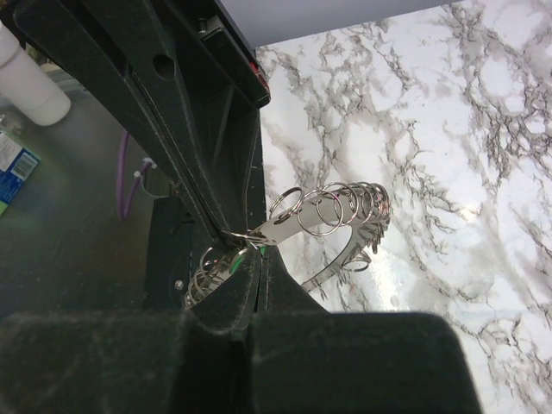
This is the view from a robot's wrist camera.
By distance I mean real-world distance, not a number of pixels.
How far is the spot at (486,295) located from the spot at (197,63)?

Roughly 35.2 cm.

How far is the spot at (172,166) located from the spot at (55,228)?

Roughly 46.1 cm.

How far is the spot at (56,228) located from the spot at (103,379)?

Roughly 56.7 cm.

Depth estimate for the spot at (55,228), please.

Estimated at 50.1 cm.

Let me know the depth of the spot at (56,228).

Depth: 50.1 cm.

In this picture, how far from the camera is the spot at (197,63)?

15.5 cm, roughly.

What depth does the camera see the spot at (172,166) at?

Depth: 14.4 cm.

